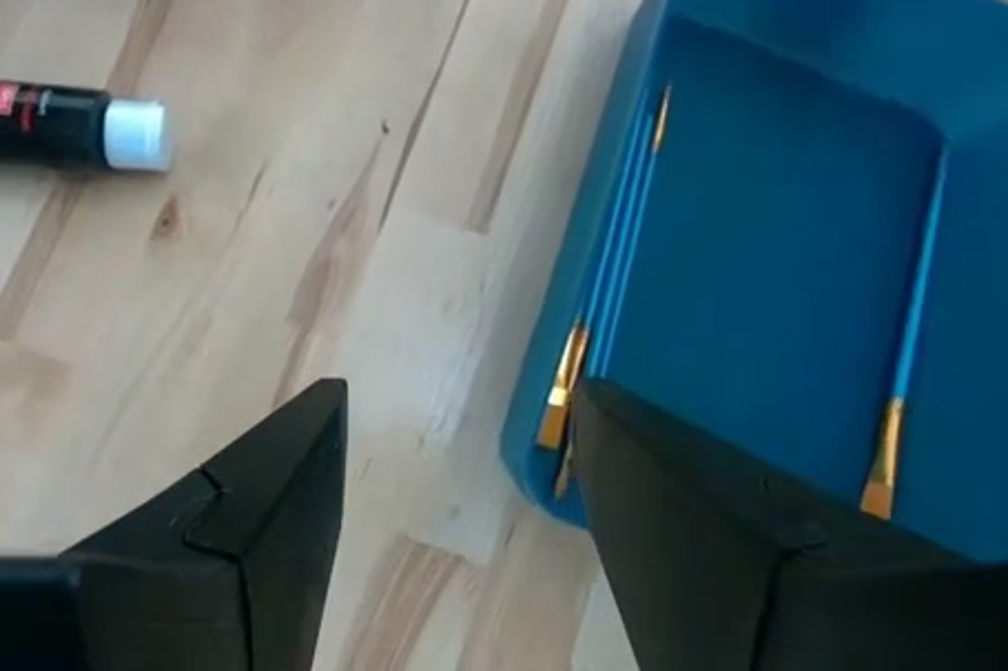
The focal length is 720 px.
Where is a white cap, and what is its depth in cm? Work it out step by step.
Position in the image: (136, 142)
Endpoints: (138, 102), (138, 169)
Apparent span = 169 - 102 = 67 px
True span ~ 2.5 cm
Depth = focal length * true span / apparent span = 720 * 2.5 / 67 = 26.9 cm
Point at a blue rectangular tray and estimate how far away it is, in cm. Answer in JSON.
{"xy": [885, 127], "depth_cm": 34.6}
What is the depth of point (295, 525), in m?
0.072
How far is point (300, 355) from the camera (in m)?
0.293
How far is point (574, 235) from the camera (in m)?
0.302
